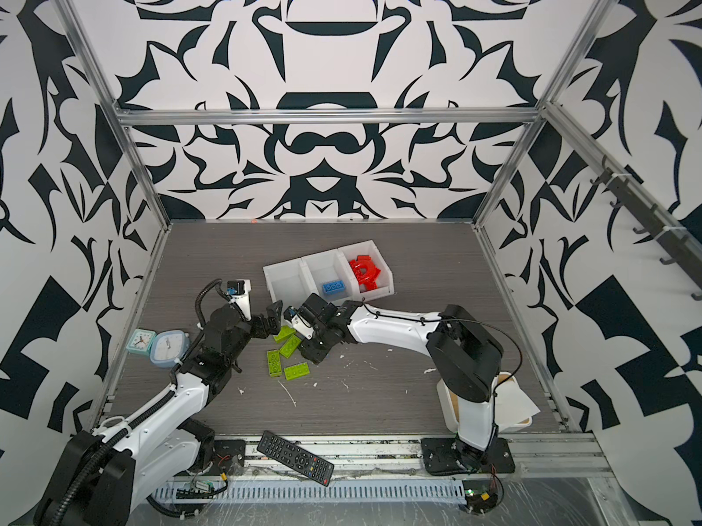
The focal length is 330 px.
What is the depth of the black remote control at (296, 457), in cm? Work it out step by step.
Endpoints: (259, 438), (332, 476)
Real span ≈ 18.0 cm
Span in the image = √((332 − 259)² + (476 − 438)²) = 82 px
Depth = focal length × real span ÷ span in the image = 330 × 18.0 ÷ 82 = 72.4 cm
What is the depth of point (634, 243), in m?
0.689
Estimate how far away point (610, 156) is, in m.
0.742
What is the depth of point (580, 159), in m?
0.794
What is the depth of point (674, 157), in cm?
61.7
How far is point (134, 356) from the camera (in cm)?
90.5
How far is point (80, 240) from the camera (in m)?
0.828
